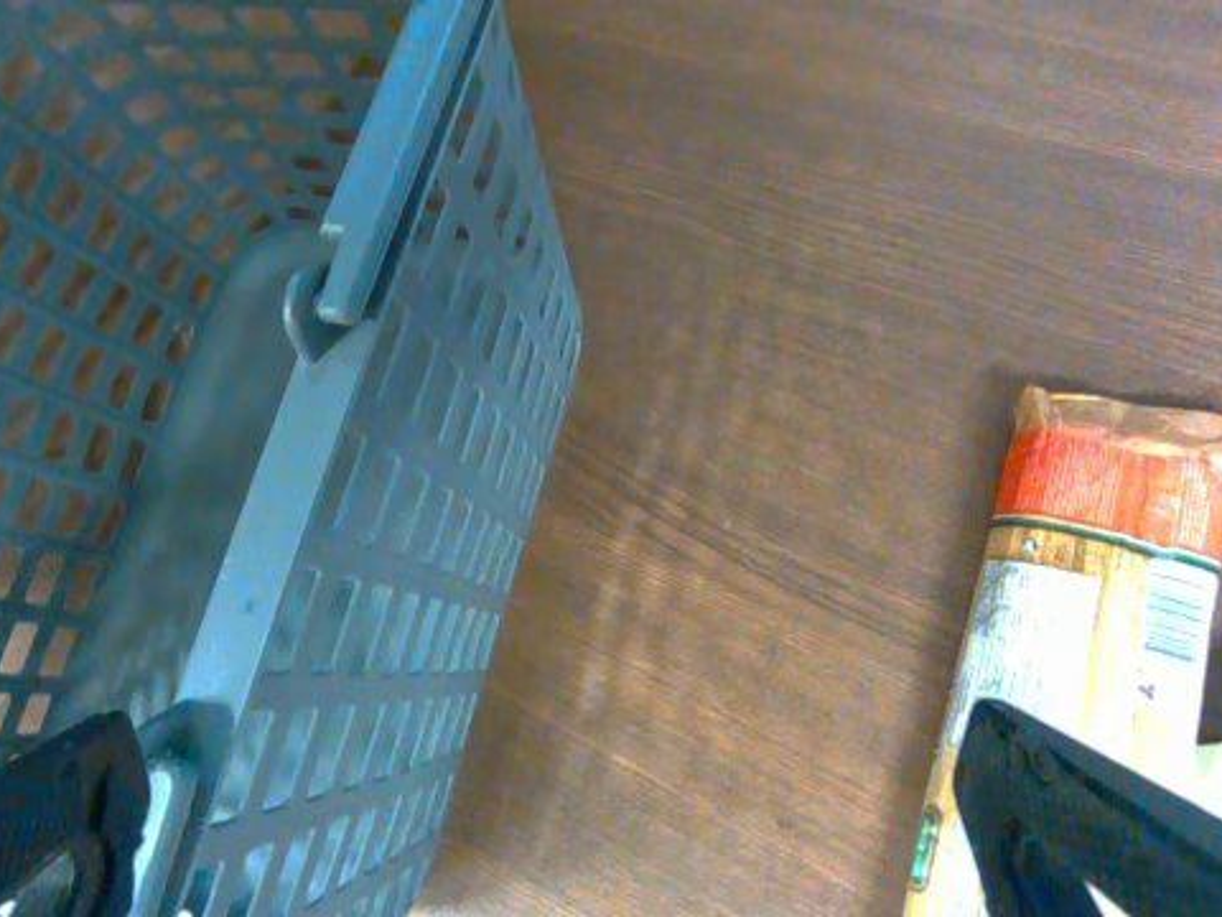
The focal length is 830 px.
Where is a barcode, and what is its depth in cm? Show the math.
Pixel: (1179, 584)
Edges: (1168, 656), (1186, 566)
Span in the image = √((1186 − 1168)² + (656 − 566)²) = 92 px
Real span ≈ 3.7 cm
Distance = focal length × real span / span in the image = 830 × 3.7 / 92 = 33.4 cm
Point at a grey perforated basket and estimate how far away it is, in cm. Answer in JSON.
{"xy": [100, 510], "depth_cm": 44.3}
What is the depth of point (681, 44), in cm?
50.6
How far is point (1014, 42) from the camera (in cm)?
44.7
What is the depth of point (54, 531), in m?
0.422
